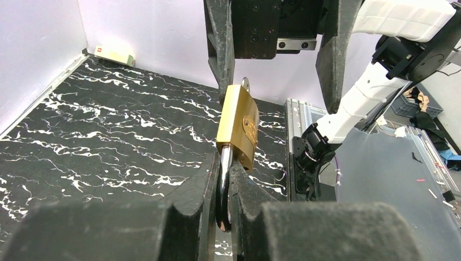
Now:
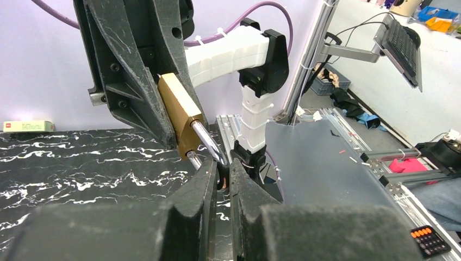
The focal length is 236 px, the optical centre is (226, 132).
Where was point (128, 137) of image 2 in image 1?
[196, 92]
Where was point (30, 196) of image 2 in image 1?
[101, 116]
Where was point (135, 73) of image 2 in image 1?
moved
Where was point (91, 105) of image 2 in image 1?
[171, 51]
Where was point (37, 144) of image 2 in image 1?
[117, 74]
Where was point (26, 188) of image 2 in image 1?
[100, 109]
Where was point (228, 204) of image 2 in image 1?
[277, 189]
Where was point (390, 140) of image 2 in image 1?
out of view
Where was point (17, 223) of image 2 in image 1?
[86, 136]
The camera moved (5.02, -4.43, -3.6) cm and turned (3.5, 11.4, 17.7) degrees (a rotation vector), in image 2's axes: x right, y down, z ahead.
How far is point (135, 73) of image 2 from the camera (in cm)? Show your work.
In image 1: it moved, so can't triangulate
Depth ≈ 15.2 cm
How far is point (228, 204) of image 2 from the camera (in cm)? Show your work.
In image 1: (277, 189)
Lens distortion: small
Corrected for the turn = (277, 189) rotated by (-3.5, -11.4, -17.7) degrees = (247, 191)
Shift in x = 247 − 228 = 19 px
Pixels from centre = 247 − 226 = 21 px
Depth = (focal length × move right − pixels from centre × move ahead) ÷ shift = (236 × 5.02 − 21 × (-3.6)) ÷ 19 = (1184.72 − (-75.6)) ÷ 19 = 1260.32 ÷ 19 = 66.3 cm
